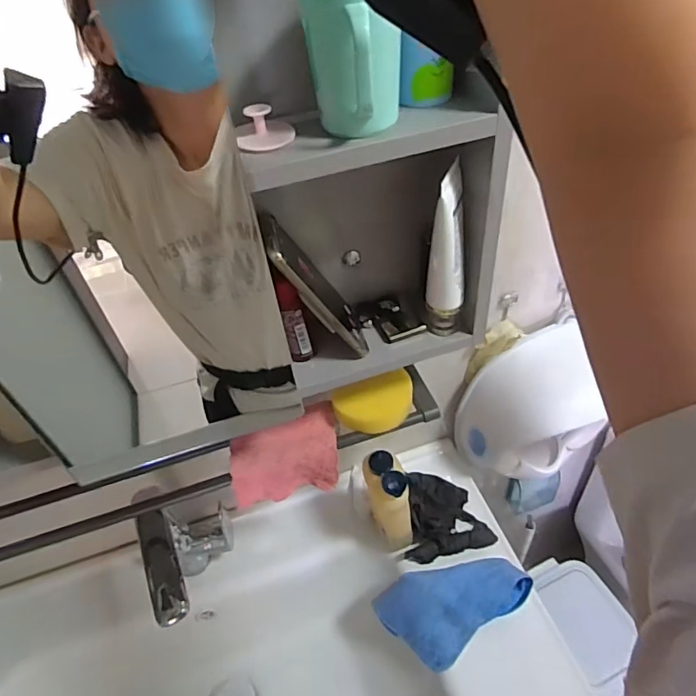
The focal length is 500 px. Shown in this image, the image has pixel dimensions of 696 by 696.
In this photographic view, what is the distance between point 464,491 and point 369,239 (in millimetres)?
482

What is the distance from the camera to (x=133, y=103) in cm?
66.2

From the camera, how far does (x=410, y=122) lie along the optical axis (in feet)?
1.25

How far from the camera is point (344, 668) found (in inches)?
31.86

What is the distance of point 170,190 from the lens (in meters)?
0.67

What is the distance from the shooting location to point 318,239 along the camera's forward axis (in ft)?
1.69

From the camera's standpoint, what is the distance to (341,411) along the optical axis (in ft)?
1.99

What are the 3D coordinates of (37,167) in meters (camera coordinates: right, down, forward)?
(-0.374, -0.218, 0.601)

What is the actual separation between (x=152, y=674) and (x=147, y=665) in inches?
0.64

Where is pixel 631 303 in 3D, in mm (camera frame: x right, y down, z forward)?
(89, -14, 156)

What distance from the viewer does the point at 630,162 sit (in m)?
0.15

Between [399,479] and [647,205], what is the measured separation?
54.5 cm

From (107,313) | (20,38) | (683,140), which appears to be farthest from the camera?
(107,313)

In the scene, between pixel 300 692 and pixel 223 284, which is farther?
pixel 300 692

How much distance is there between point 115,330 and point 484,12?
2510 mm

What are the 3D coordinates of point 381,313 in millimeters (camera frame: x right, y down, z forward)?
(38, -39, 564)

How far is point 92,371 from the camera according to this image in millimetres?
1818

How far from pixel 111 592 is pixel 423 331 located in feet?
1.99

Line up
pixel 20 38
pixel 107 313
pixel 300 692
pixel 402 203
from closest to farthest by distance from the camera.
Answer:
pixel 402 203 < pixel 20 38 < pixel 300 692 < pixel 107 313

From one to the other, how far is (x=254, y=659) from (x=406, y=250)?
0.73 meters

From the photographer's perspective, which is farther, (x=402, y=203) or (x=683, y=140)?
(x=402, y=203)

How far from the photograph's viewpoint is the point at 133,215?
2.224ft

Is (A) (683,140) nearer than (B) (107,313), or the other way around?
(A) (683,140)
